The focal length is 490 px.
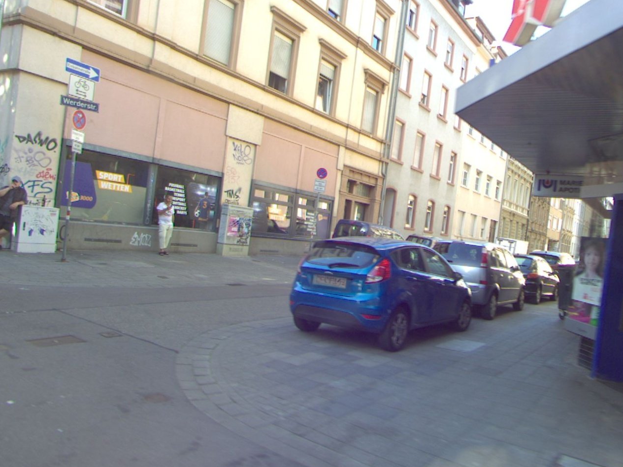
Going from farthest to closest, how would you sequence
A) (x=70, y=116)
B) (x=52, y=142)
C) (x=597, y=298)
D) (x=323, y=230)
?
(x=323, y=230), (x=52, y=142), (x=70, y=116), (x=597, y=298)

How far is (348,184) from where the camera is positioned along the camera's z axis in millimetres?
23085

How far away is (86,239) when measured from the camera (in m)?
13.4

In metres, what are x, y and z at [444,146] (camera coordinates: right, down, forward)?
(8.54, -5.36, 30.28)

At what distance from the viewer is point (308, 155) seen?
19891 mm

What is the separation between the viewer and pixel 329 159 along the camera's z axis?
21.0 meters

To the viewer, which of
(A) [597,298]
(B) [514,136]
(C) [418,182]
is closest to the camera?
(A) [597,298]

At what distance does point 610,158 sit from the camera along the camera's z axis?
683cm

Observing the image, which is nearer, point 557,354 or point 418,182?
point 557,354

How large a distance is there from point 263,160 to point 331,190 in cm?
434

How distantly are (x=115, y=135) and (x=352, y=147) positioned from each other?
36.0 ft

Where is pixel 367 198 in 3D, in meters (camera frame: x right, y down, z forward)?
(2.90, -1.74, 24.52)

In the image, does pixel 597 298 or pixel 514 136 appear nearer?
pixel 597 298

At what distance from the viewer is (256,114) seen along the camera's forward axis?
17.3 m

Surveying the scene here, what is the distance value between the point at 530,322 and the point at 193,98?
11454 millimetres

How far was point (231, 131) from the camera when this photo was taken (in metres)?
16.6

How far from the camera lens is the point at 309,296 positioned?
653cm

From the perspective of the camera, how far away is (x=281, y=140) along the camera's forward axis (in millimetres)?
18594

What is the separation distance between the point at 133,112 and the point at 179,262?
162 inches

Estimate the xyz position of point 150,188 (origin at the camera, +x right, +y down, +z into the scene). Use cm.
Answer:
(-456, -124, 1469)

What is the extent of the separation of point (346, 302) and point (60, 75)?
9926 mm

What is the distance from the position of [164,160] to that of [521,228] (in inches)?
1612
